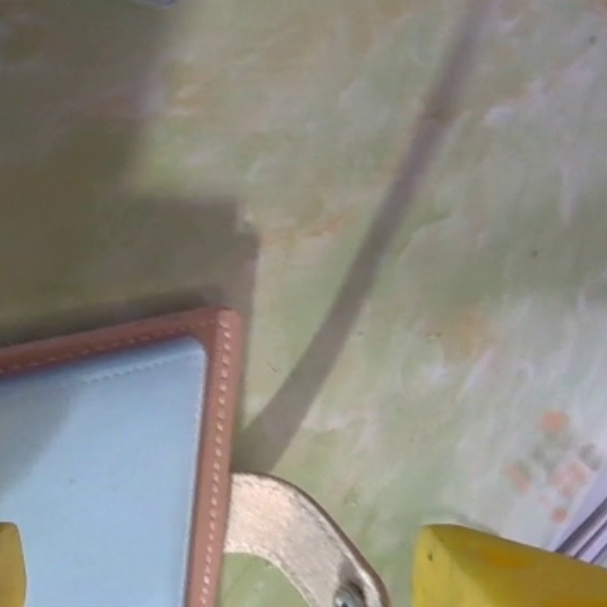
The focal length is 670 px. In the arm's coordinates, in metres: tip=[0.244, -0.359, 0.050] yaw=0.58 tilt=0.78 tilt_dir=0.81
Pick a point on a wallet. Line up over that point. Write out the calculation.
Wallet: pixel (85, 439)
Going straight down, the gripper lands at: (117, 448)
Error right in the picture ~ -0.005 m
Error up in the picture ~ 0.005 m
Picture right, in the arm's axes = (cos(yaw), sin(yaw)) = (cos(0.58), sin(0.58)) = (0.836, 0.548)
Picture up, in the arm's axes = (-sin(yaw), cos(yaw)) = (-0.548, 0.836)
Move = error right * picture right + error up * picture up = -0.005 * (0.836, 0.548) + 0.005 * (-0.548, 0.836) = (-0.007, 0.001) m
Goal = tip + move = (0.244, -0.359) + (-0.007, 0.001) = (0.237, -0.358) m
Distance to move = sqrt((-0.007)**2 + 0.001**2) = 0.007 m
Already lined up (within 0.02 m)? 0.007 < 0.02, so yes
